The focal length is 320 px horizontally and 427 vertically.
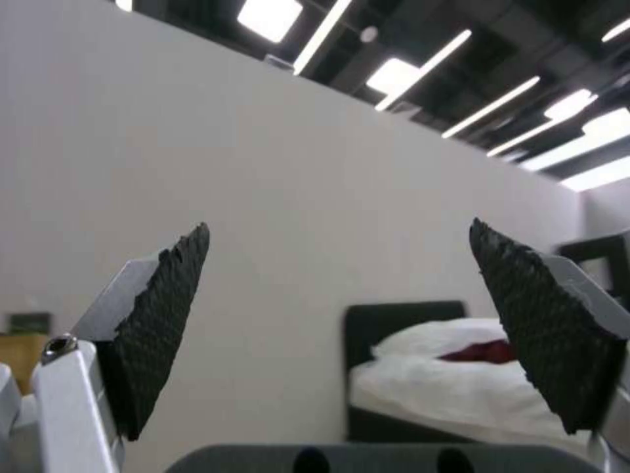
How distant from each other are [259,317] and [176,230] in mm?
593

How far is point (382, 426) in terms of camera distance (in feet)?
6.024

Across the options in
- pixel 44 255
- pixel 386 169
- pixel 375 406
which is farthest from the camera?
pixel 386 169

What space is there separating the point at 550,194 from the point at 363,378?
12.759 ft

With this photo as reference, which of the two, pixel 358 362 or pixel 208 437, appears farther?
pixel 358 362

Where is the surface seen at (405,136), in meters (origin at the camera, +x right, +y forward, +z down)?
(0.803, 2.823, -0.668)

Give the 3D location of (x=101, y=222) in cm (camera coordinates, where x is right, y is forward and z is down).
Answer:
(-101.1, 150.6, -5.3)

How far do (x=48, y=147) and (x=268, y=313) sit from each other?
1223 mm

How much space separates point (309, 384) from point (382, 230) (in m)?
1.044

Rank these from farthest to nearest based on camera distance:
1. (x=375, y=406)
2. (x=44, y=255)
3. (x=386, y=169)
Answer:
(x=386, y=169)
(x=375, y=406)
(x=44, y=255)

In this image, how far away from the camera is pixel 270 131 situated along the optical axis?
207.3cm

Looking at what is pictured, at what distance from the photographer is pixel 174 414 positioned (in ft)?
5.208

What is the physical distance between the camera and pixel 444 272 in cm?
285.2

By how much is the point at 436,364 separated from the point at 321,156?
1262 mm

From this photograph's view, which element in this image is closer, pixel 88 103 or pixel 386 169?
pixel 88 103

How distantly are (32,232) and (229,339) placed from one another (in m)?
0.954

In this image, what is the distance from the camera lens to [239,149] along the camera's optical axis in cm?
193.9

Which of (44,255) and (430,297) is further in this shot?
(430,297)

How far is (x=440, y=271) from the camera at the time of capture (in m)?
2.820

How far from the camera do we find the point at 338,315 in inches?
85.95

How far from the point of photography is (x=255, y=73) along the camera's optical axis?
2.064 m

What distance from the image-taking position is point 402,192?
2688 mm

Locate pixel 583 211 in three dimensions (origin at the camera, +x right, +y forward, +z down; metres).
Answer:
(4.160, 4.910, -0.294)
